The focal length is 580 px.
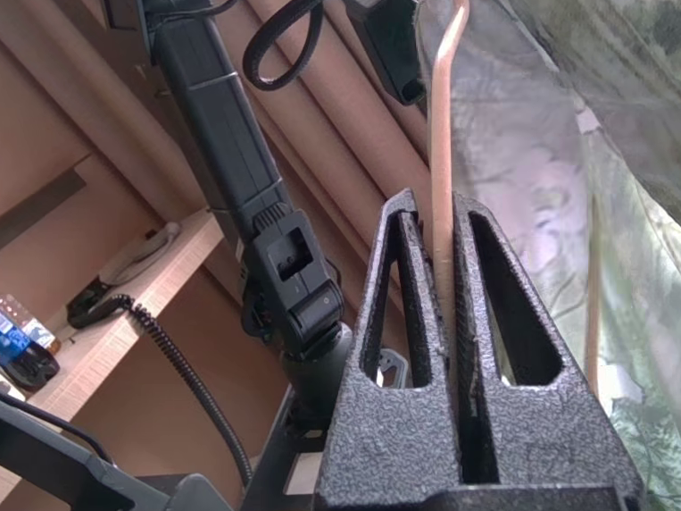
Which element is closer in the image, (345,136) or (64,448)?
(64,448)

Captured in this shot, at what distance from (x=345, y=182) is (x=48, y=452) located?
0.981 m

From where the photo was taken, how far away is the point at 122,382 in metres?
1.396

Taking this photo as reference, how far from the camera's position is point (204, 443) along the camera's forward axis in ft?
4.897

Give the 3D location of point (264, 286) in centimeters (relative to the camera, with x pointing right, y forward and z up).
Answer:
(-6.9, 54.5, -2.8)

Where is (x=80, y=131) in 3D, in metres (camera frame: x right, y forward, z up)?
(-0.629, 1.443, 0.303)

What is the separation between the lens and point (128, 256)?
136.7cm

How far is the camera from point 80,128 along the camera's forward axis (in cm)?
143.0

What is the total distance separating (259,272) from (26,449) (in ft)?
0.850

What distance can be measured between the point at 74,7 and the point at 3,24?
16.6 cm

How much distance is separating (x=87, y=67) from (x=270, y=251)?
102.5 cm

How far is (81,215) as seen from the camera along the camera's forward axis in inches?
54.76

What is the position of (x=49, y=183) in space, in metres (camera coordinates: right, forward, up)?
(-0.659, 1.360, 0.165)

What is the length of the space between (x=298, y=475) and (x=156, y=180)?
40.74 inches

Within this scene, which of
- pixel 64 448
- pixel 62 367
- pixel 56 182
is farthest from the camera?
pixel 56 182

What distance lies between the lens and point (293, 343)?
23.02 inches

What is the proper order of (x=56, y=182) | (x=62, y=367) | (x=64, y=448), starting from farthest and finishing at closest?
1. (x=56, y=182)
2. (x=62, y=367)
3. (x=64, y=448)

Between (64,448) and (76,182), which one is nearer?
(64,448)

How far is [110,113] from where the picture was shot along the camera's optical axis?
4.598 feet

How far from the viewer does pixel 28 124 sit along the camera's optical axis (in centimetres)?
136.6

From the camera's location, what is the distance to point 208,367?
1.552 metres

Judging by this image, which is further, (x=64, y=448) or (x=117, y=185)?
(x=117, y=185)

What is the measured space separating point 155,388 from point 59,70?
0.781 meters
